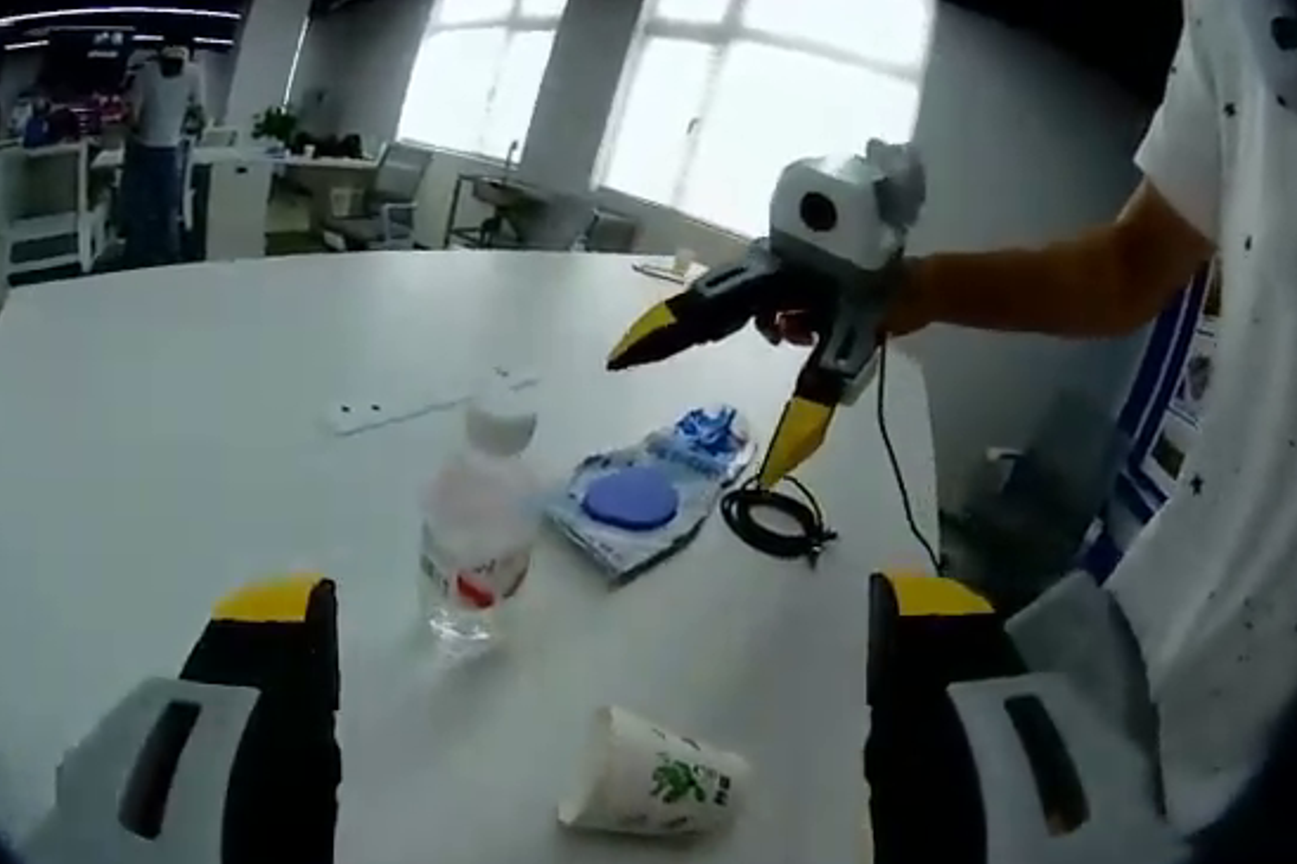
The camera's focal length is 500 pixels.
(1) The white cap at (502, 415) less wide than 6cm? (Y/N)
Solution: Y.
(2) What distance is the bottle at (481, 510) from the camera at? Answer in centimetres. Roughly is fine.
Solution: 22cm.
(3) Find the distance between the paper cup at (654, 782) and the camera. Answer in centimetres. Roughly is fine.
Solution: 17cm.
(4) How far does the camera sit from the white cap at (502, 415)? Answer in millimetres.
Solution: 211mm.
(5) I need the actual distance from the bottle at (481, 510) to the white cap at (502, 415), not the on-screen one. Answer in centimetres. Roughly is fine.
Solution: 5cm.
